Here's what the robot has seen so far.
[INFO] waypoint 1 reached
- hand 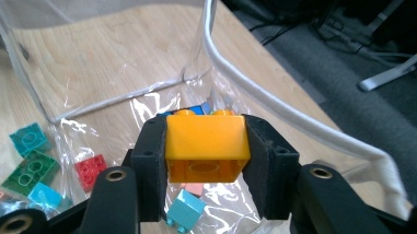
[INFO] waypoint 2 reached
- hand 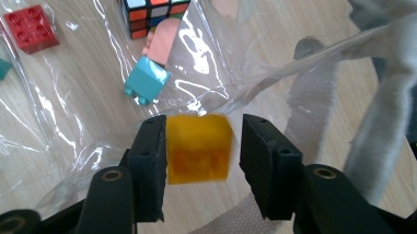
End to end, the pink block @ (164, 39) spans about 4cm.
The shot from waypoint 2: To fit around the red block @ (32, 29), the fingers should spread 3cm.
